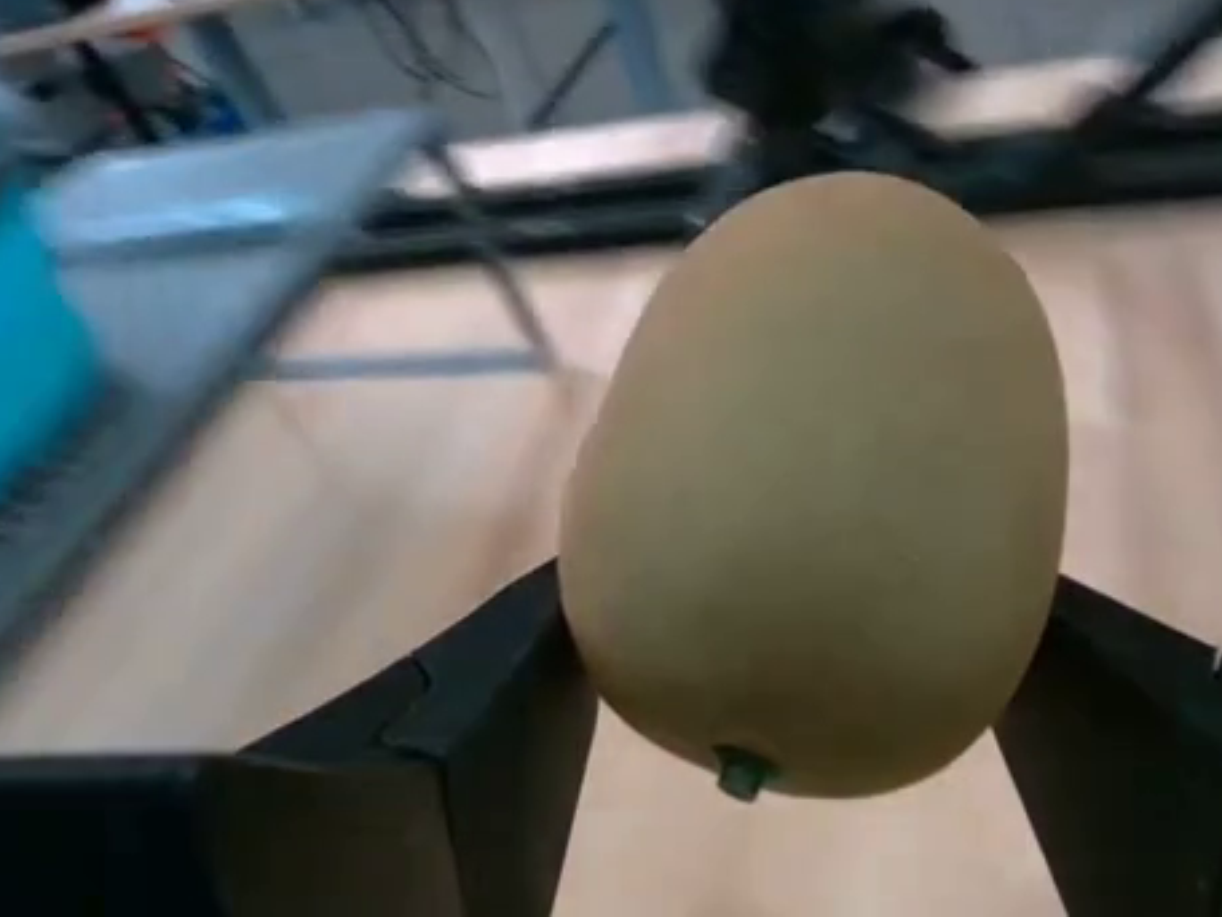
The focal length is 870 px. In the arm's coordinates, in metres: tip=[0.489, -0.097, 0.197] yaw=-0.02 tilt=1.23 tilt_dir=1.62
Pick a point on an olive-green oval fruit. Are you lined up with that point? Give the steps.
Olive-green oval fruit: at (818, 483)
Spot straight below the gripper: (792, 594)
Gap right in the picture: about 0.006 m
Gap up in the picture: about -0.017 m, after correcting for the viewing angle (in raw pixels, the point is above the landing spot)
Picture right, in the arm's axes = (cos(yaw), sin(yaw)) = (cos(-0.02), sin(-0.02)) = (1.000, -0.020)
Picture up, in the arm's axes = (-sin(yaw), cos(yaw)) = (0.020, 1.000)
Move = gap right * picture right + gap up * picture up = 0.006 * (1.000, -0.020) + (-0.017) * (0.020, 1.000) = (0.006, -0.017) m
New position = tip + move = (0.489, -0.097) + (0.006, -0.017) = (0.495, -0.114) m
Length of the move = sqrt(0.006^2 + (-0.017)^2) = 0.018 m
Lined up (within 0.02 m)? 0.018 < 0.02, so yes
